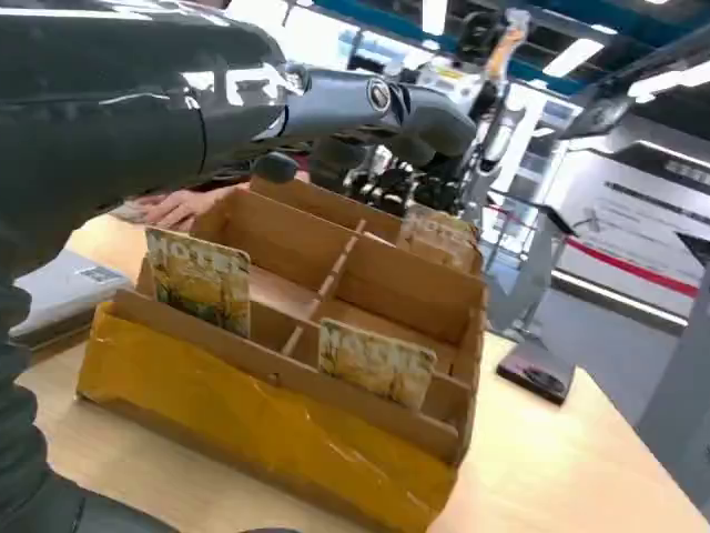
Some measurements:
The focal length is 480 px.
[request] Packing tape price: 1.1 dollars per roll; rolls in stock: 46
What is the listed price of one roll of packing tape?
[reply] 1.1 dollars
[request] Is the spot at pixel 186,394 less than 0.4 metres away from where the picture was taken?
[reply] Yes
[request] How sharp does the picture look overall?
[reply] It looks rather soft and blurry, with little fine detail.
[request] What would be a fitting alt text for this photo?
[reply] A robot arm reaches over a divided box holding several printed cards in an indoor workspace.
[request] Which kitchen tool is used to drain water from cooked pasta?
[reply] A colander
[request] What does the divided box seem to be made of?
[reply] Cardboard
